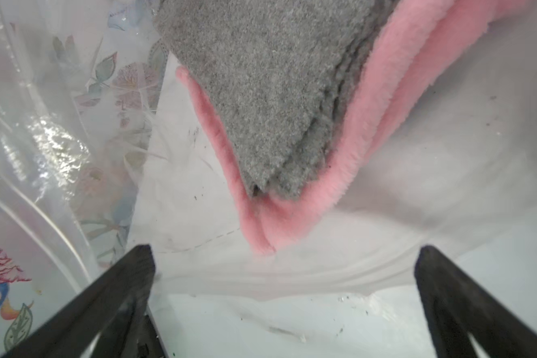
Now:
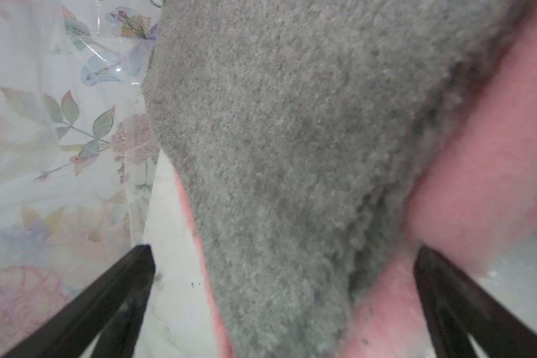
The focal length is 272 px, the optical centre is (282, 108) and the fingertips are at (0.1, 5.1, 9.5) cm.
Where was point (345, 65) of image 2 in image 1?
out of view
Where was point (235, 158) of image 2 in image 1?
[253, 48]
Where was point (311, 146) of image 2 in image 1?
[313, 23]
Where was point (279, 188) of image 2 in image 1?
[288, 57]
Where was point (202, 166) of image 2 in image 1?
[223, 64]
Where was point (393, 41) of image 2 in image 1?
out of view
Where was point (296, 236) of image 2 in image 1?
[299, 85]
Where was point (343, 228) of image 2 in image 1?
[332, 68]
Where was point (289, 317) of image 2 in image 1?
[293, 142]
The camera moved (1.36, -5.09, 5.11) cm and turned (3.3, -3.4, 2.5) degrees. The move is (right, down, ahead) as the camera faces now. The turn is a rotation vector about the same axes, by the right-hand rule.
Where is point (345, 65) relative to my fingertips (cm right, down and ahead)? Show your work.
Same point in image 1: out of view, so can't triangulate
Depth ≈ 10.2 cm
Right of the camera = (x - centre x) * depth / focal length = (345 - 282) * 10.2 / 272 = 2.4 cm
Down from the camera = (y - centre y) * depth / focal length = (65 - 108) * 10.2 / 272 = -1.6 cm
Offset = (right, down, depth) - fingertips = (2.4, -1.6, 10.2) - (0.1, 5.1, 9.5) = (2.3, -6.7, 0.7) cm
Between the fingers? no
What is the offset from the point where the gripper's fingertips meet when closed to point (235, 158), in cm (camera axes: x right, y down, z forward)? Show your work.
Same point in image 1: (253, 48)
Lens distortion: small, but non-square pixels can throw off triangulation
Depth ≈ 14.2 cm
Right of the camera ≈ -2.5 cm
Down from the camera ≈ 2.4 cm
Offset = (right, down, depth) - fingertips = (-2.5, 2.4, 14.2) - (0.1, 5.1, 9.5) = (-2.6, -2.7, 4.7) cm
Between the fingers? no
